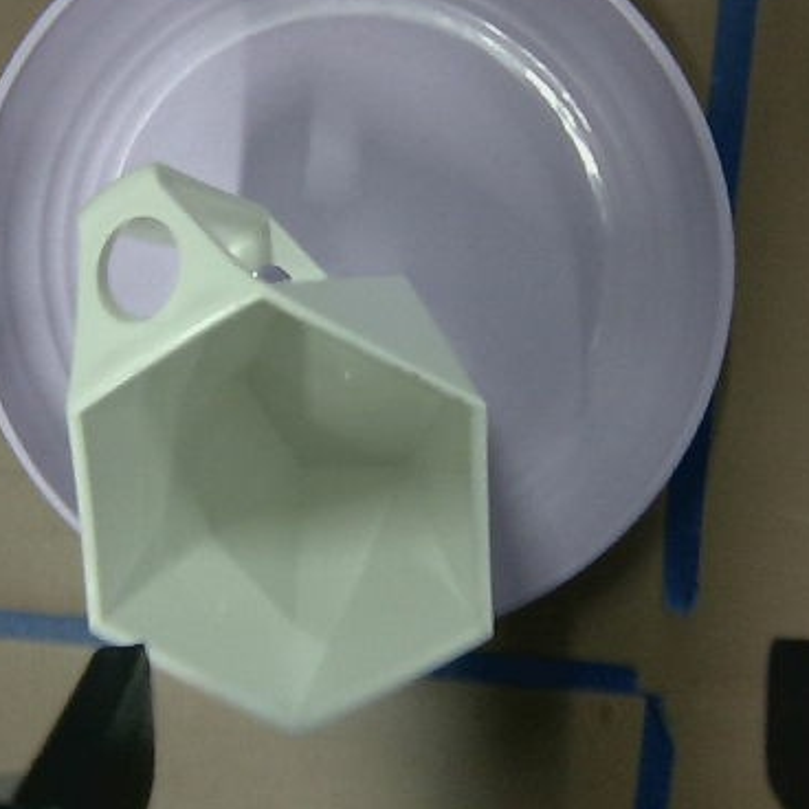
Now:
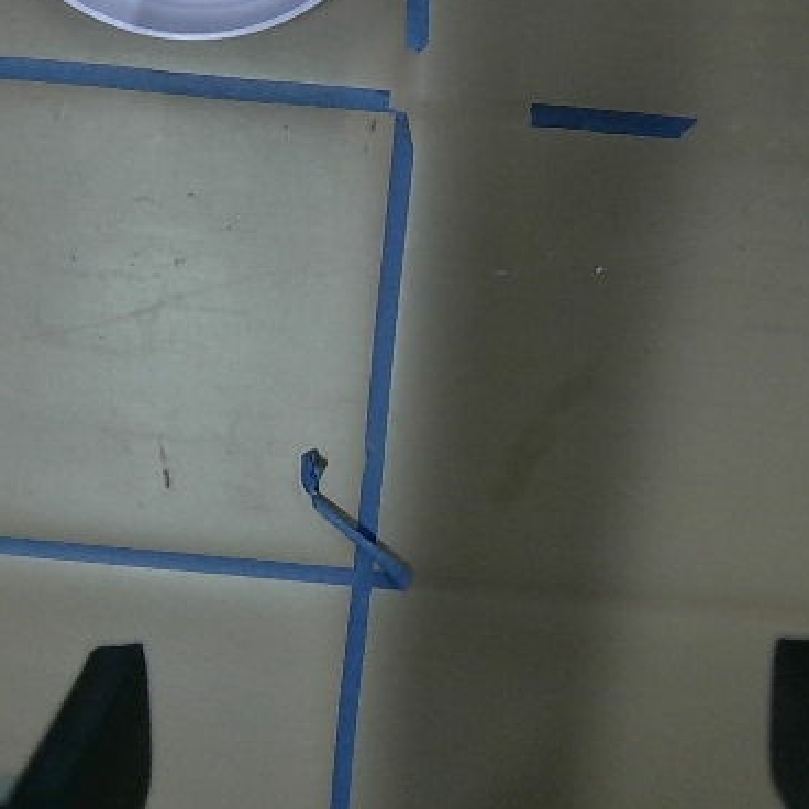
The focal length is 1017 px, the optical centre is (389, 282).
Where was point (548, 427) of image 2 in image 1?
out of view
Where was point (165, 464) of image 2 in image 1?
out of view
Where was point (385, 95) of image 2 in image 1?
[635, 675]
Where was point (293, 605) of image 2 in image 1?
out of view
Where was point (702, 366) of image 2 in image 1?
out of view
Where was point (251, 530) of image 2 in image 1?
out of view
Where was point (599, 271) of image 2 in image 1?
out of view
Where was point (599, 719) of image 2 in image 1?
out of view
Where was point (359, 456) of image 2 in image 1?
out of view
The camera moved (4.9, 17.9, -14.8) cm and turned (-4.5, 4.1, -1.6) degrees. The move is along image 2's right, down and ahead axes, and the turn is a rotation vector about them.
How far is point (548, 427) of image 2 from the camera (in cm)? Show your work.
Match in image 1: out of view, so can't triangulate
Depth by eye ≈ 49.8 cm
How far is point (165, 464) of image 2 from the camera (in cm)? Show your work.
Match in image 1: out of view, so can't triangulate
Depth by eye ≈ 50.7 cm
